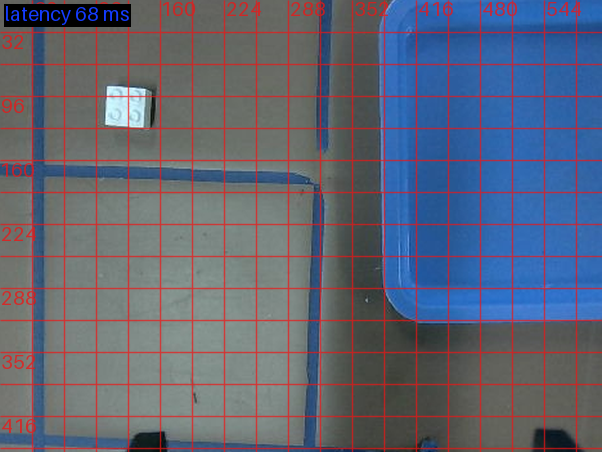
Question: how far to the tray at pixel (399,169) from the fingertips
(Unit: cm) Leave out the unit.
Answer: 33.4

